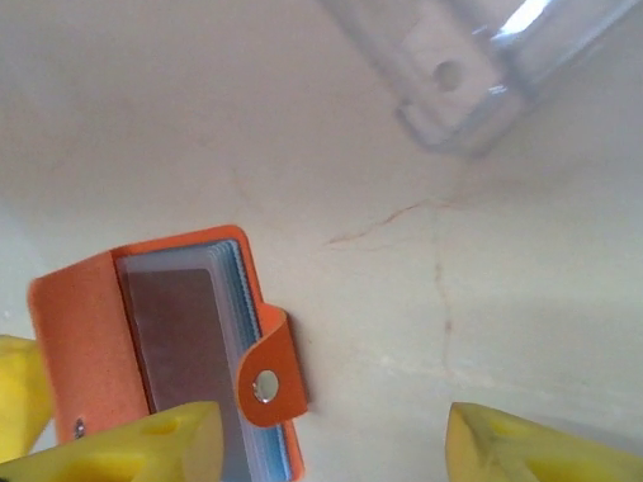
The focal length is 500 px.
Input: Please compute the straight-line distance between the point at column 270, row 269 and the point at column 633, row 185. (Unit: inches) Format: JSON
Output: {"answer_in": 4.4}
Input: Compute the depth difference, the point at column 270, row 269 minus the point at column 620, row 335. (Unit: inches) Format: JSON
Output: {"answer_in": 2.4}
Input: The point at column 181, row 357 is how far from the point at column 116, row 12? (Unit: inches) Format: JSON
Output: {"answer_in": 5.4}
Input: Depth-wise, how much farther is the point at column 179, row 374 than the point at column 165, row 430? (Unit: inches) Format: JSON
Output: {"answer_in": 4.9}
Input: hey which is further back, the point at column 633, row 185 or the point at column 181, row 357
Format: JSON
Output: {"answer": "point at column 181, row 357"}
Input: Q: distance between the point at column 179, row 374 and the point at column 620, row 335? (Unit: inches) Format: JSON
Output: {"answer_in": 6.3}
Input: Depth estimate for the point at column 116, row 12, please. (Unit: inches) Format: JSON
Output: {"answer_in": 7.6}
